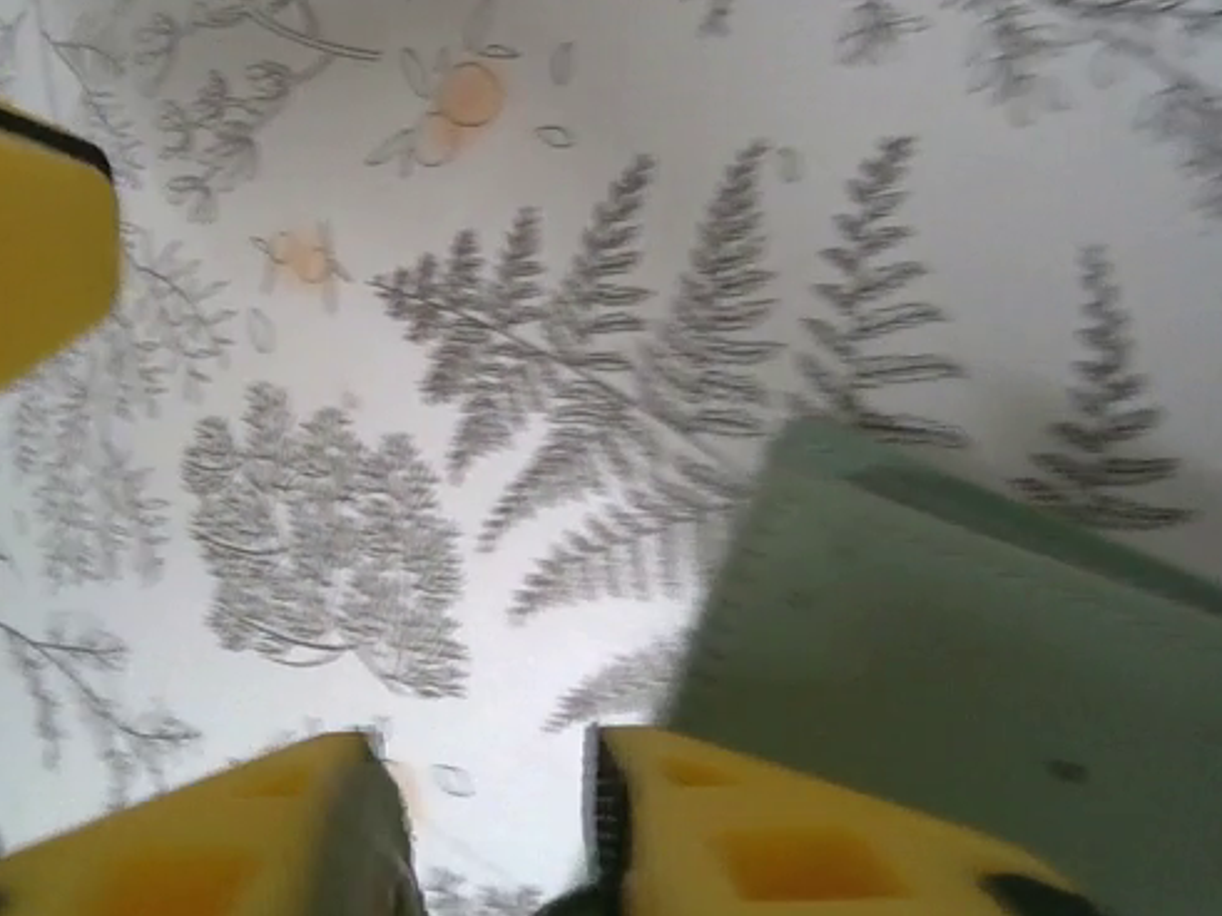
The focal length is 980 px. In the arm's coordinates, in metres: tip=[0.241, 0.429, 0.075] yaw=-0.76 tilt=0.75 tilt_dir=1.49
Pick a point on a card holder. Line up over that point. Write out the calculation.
Card holder: pixel (966, 653)
Where the gripper would land: (685, 681)
Gap right in the image ≈ 0.038 m
Gap up in the image ≈ 0.006 m
Image right, in the arm's axes = (cos(yaw), sin(yaw)) = (cos(-0.76), sin(-0.76)) = (0.725, -0.689)
Image up, in the arm's axes = (-sin(yaw), cos(yaw)) = (0.689, 0.725)
Move = gap right * image right + gap up * image up = 0.038 * (0.725, -0.689) + 0.006 * (0.689, 0.725) = (0.032, -0.022) m
Target = tip + move = (0.241, 0.429) + (0.032, -0.022) = (0.273, 0.407) m
Distance to move = sqrt(0.032^2 + (-0.022)^2) = 0.039 m
Lined up before the move (within 0.02 m)? 0.039 >= 0.02, so no
